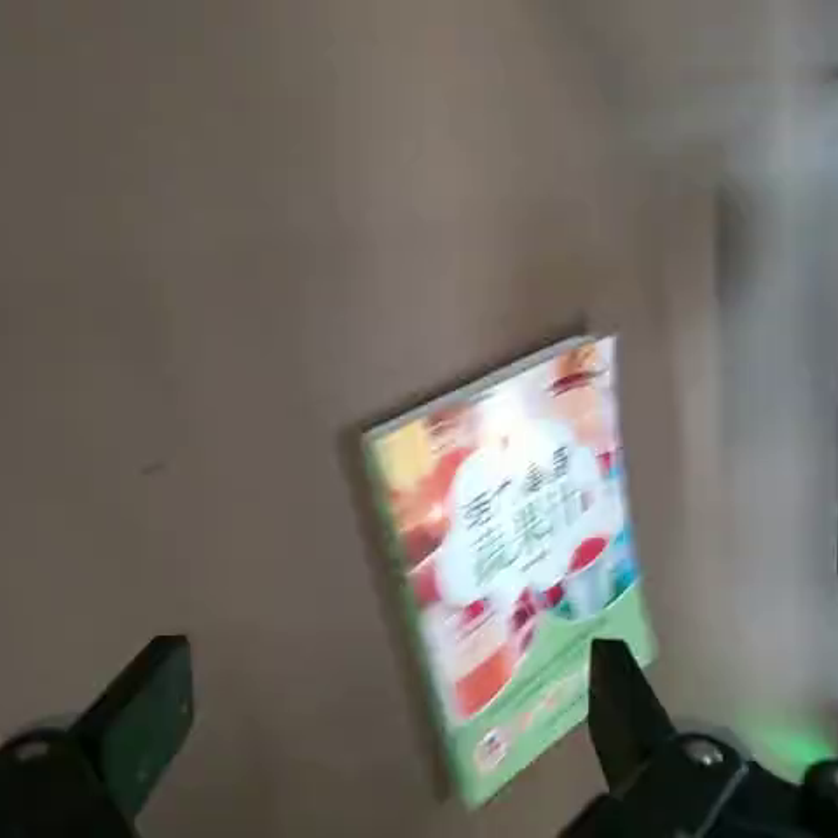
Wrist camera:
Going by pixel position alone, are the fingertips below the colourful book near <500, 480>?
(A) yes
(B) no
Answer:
A
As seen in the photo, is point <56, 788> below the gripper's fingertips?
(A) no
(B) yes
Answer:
B
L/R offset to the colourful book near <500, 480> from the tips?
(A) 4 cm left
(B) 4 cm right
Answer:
B
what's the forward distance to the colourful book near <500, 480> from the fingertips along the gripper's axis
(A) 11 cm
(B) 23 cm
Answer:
B
